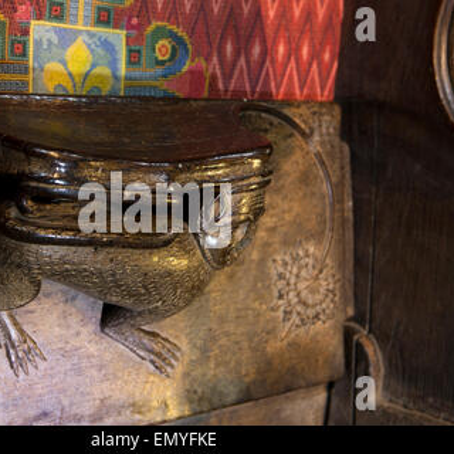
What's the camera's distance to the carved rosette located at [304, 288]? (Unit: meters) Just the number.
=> 0.937
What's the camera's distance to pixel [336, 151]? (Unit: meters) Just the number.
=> 0.944
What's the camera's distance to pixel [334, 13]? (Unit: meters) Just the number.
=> 0.930
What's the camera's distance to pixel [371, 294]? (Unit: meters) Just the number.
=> 0.962
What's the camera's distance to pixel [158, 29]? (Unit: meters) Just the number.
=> 0.835
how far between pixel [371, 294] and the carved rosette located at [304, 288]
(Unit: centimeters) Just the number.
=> 8.0
